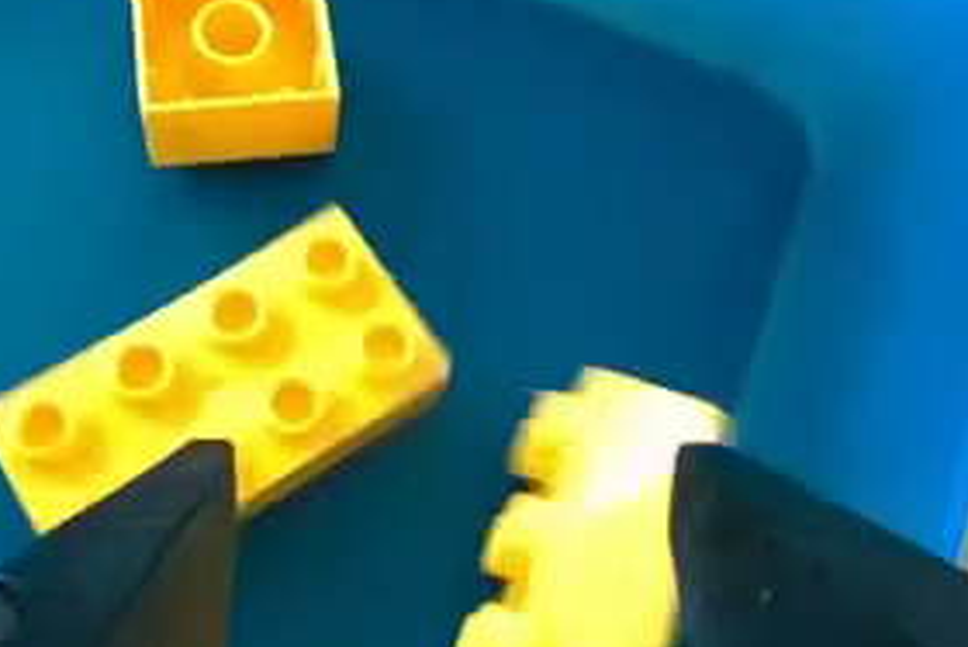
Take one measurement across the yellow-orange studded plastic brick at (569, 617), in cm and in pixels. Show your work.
Physical span: about 2.4 cm
Opposite edges: (499, 599), (669, 644)
Span in pixels = sqrt((669 - 499)^2 + (644 - 599)^2) = 176 px
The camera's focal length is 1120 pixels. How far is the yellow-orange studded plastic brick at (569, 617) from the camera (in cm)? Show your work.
Depth = focal length * physical span / span in pixels = 1120 * 2.4 / 176 = 15.3 cm
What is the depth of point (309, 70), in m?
0.186
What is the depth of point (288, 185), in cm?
20.2
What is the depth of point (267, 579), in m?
0.178
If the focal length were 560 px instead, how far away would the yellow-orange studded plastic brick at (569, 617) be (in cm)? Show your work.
Depth = focal length * physical span / span in pixels = 560 * 2.4 / 176 = 7.6 cm
